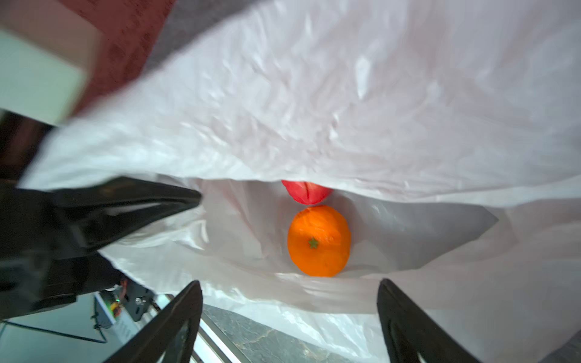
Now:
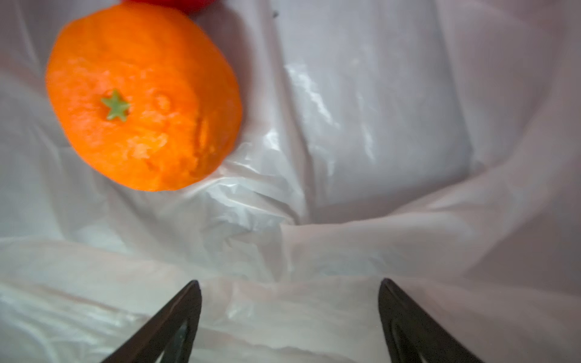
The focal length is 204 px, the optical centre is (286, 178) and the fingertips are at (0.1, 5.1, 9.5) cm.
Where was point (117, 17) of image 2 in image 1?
[313, 214]
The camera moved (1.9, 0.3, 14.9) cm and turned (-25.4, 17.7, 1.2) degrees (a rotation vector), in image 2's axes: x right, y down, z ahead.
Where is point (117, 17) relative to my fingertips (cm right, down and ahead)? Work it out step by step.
In image 1: (313, 214)
Lens distortion: small
With the camera's turn undone = (313, 214) rotated by (25.4, -17.7, -1.2) degrees = (248, 121)
Disparity in x = 248 - 117 = 131 px
Pixels from centre = 248 - 286 = -38 px
Depth = (focal length · move right - pixels from centre · move ahead) / disparity = (204 · 1.9 - (-38) · 14.9) / 131 = (387.6 - (-566.2)) / 131 = 953.8 / 131 = 7.3 cm
Right of the camera ≈ -6.1 cm
Down from the camera ≈ -5.4 cm
Offset = (right, down, depth) - fingertips = (-6.1, -5.4, 7.3) - (0.1, 5.1, 9.5) = (-6.2, -10.5, -2.2) cm
Between the fingers? no
